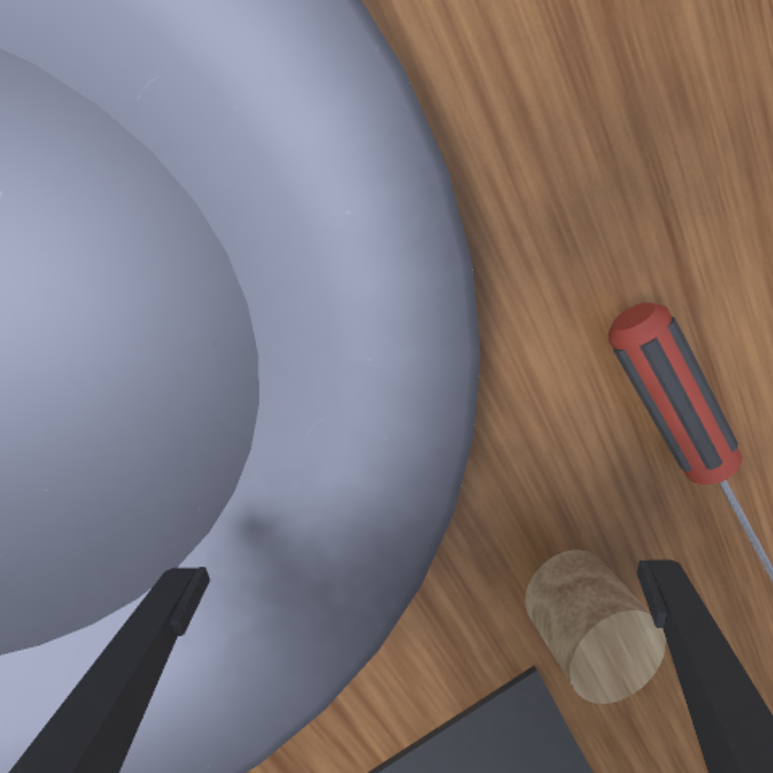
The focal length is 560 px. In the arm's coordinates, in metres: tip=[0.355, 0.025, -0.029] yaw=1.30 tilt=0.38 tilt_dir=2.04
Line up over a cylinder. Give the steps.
Cylinder: at (595, 627)
Going straight down, the gripper lands at: (402, 514)
Offset right in the picture ~ 0.053 m
Offset up in the picture ~ -0.038 m
Picture right, in the arm's axes = (cos(yaw), sin(yaw)) = (cos(1.30), sin(1.30)) = (0.267, 0.964)
Picture up, in the arm's axes = (-sin(yaw), cos(yaw)) = (-0.964, 0.267)
Move = offset right * picture right + offset up * picture up = 0.053 * (0.267, 0.964) + (-0.038) * (-0.964, 0.267) = (0.051, 0.041) m
Goal = tip + move = (0.355, 0.025) + (0.051, 0.041) = (0.406, 0.066) m
Length of the move = sqrt(0.051**2 + 0.041**2) = 0.065 m
Already lined up (within 0.02 m)? 0.065 >= 0.02, so no
